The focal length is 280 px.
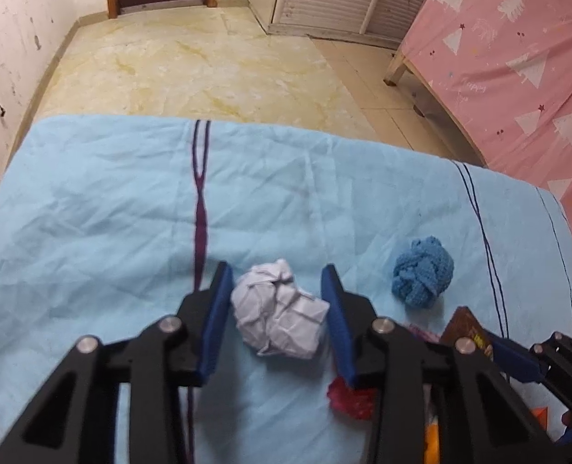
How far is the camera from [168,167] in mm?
143

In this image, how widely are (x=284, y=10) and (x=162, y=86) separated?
100.8 cm

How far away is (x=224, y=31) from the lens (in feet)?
4.98

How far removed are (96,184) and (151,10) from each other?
2.42 m

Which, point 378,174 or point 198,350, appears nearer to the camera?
point 198,350

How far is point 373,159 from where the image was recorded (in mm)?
178

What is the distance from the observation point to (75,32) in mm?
1271

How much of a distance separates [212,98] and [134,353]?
4.480 feet

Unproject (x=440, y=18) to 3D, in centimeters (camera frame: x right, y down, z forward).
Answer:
(87.9, -114.6, 103.9)

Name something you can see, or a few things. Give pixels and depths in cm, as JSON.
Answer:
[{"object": "blue knitted ball", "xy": [422, 277], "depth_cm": 12.5}, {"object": "light blue sheet", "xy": [88, 215], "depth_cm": 11.7}, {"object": "red wrapper", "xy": [351, 402], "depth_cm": 9.8}]

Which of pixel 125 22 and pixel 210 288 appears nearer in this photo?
pixel 210 288

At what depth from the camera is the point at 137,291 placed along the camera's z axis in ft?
0.37

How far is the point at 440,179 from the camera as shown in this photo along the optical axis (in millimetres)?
189

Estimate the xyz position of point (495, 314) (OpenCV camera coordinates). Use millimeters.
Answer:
(147, 62, 152)

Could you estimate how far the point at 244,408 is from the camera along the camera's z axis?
0.338ft

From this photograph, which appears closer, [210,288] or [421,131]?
[210,288]

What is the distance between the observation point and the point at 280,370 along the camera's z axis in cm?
11.4

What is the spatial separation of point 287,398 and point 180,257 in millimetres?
80
